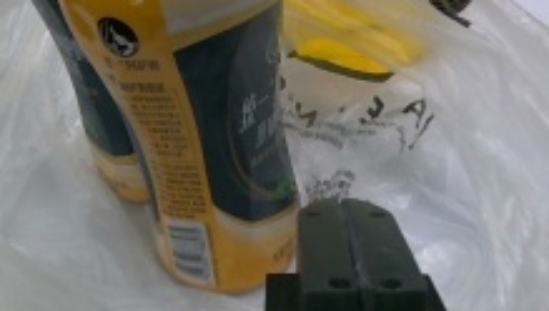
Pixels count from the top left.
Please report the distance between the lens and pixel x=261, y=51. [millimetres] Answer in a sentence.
It's about 155 mm away.

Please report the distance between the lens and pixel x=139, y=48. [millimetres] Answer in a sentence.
It's about 142 mm away.

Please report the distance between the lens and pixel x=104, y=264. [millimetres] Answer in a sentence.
It's about 221 mm away.

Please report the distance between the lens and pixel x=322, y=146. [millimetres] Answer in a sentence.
It's about 254 mm away.

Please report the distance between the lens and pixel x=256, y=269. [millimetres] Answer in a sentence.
It's about 194 mm away.

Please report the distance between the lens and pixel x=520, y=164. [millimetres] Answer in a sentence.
It's about 236 mm away.

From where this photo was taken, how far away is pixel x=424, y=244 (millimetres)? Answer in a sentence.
Pixel x=424, y=244 sits about 218 mm away.

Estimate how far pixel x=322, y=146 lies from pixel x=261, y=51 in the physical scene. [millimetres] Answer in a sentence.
It comes to 105 mm.

